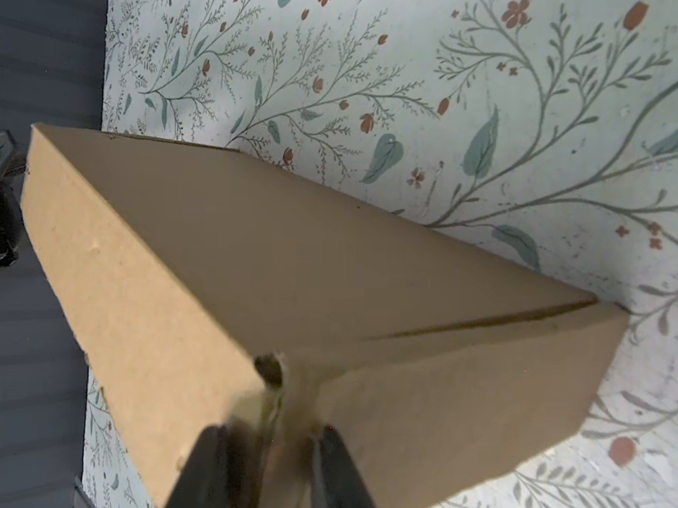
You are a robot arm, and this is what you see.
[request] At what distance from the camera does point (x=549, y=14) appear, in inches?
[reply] Around 8.3 in
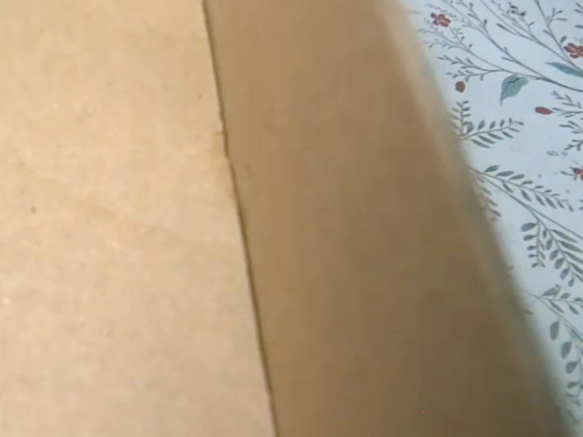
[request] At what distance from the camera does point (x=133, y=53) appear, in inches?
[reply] Around 3.5 in
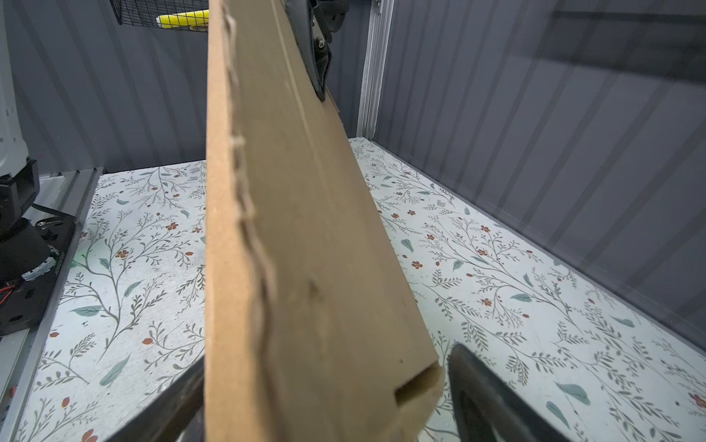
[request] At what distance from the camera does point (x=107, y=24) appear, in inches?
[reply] Around 18.4 in
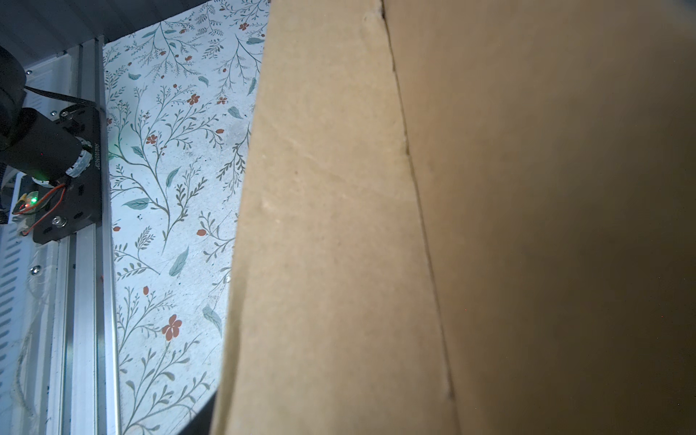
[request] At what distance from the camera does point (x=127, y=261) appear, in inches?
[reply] Around 10.1 in
